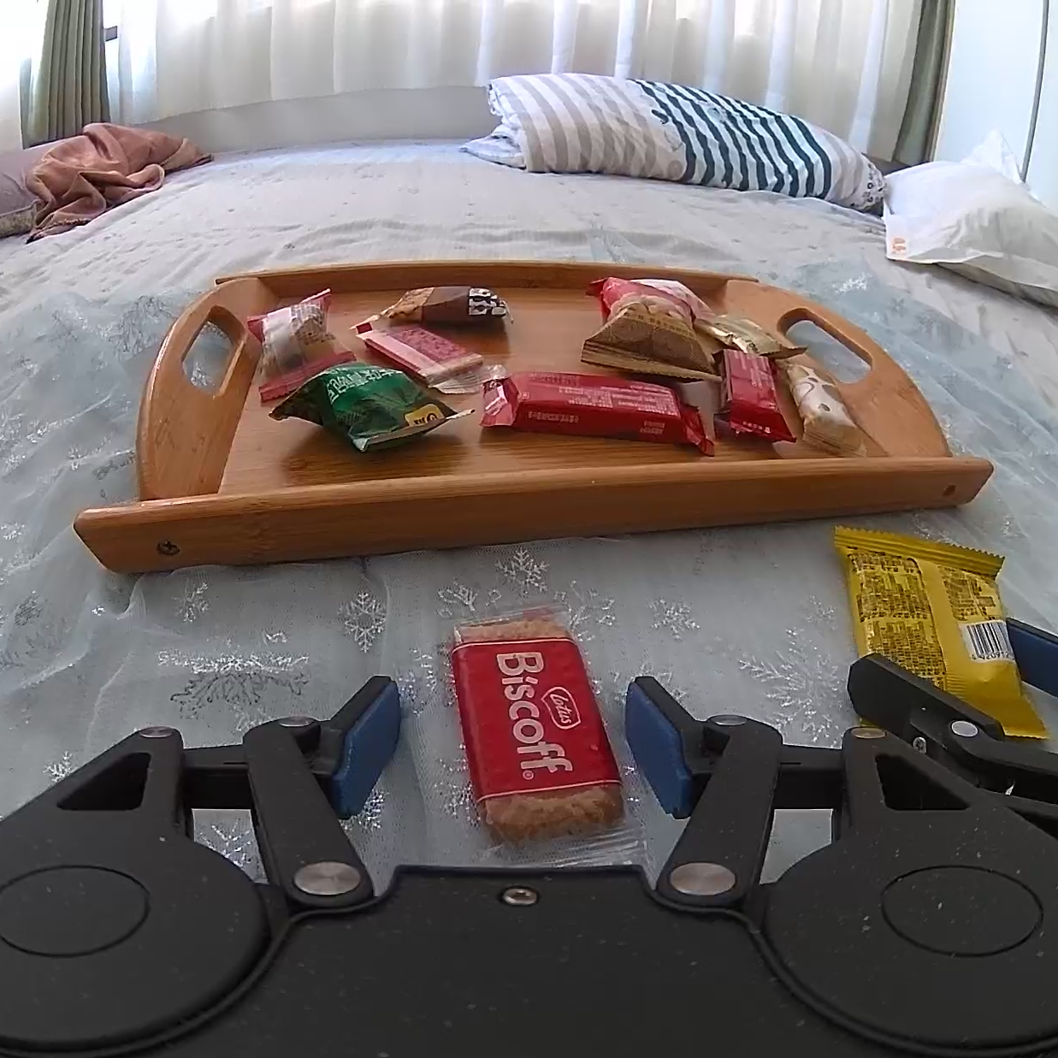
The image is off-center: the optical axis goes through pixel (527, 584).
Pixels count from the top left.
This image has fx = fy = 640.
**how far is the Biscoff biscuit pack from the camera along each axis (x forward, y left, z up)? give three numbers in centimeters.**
14.6, -0.4, -4.6

